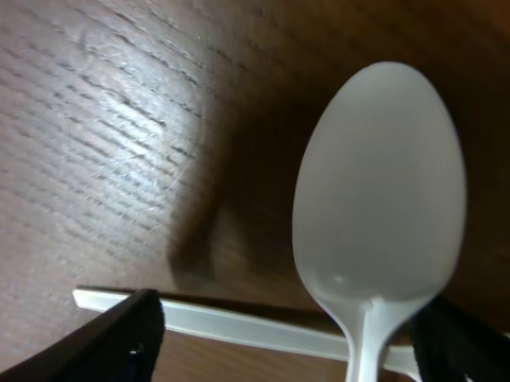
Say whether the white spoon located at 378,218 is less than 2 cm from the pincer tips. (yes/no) No
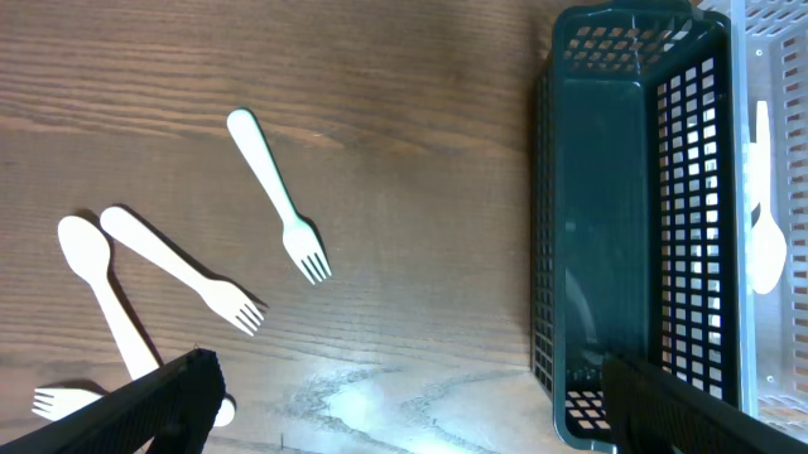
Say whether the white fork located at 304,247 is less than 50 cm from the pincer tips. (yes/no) Yes
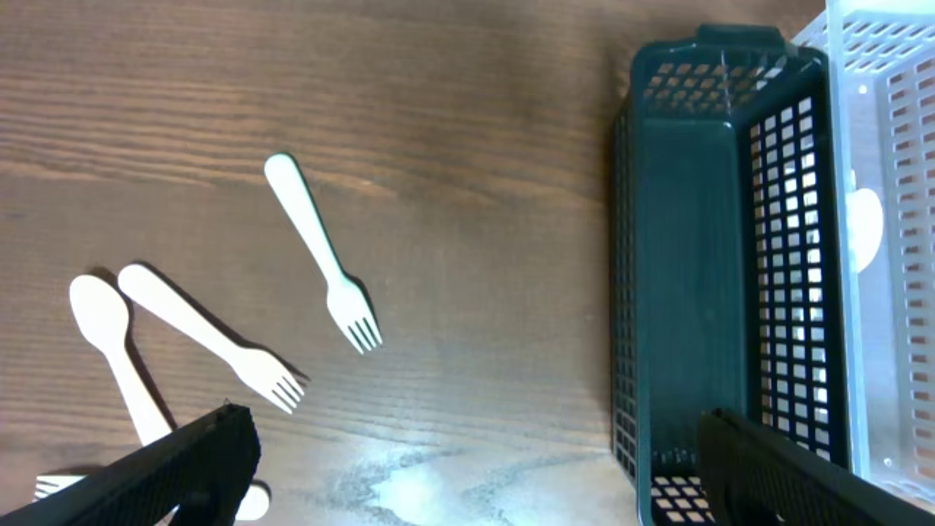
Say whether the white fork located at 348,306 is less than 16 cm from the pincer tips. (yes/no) No
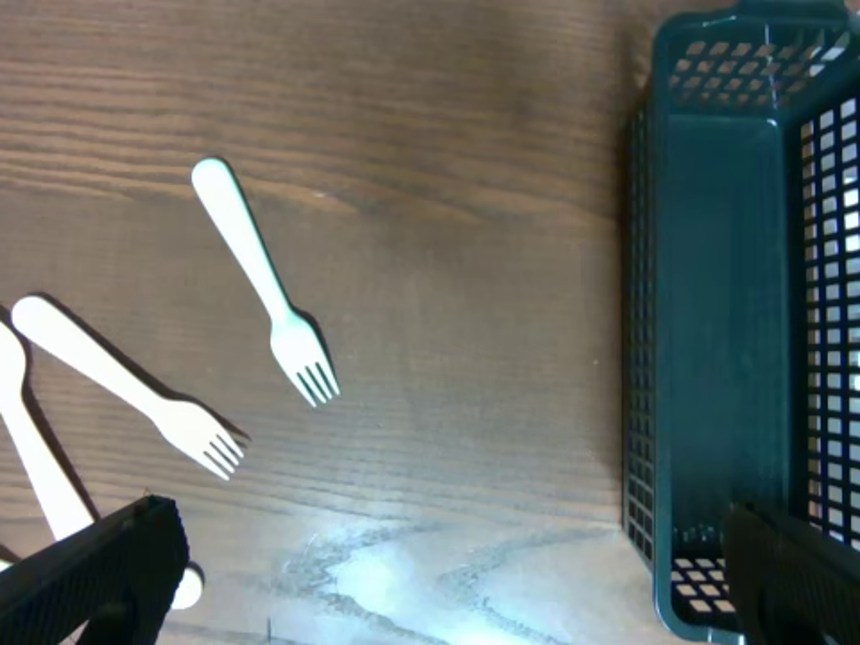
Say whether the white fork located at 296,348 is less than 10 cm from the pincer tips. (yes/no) No
